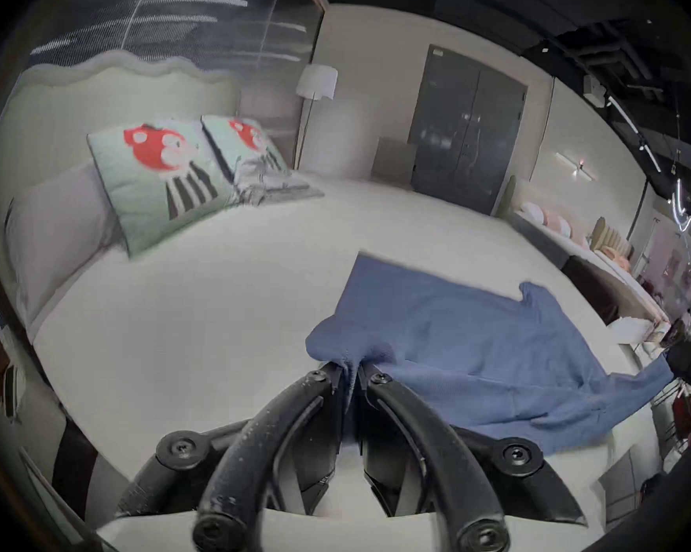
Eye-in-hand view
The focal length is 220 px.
Is the spot at pixel column 473, row 148 farther from the camera than the spot at pixel column 484, row 317?
Yes.
What's the distance to the spot at pixel column 385, row 260 from the camera position? Report lengths in centimetres. Reply in plain English.
50.9 cm or so.
So which is further, the spot at pixel column 498, row 132 or the spot at pixel column 242, row 350? Reply in plain English.
That's the spot at pixel column 498, row 132.
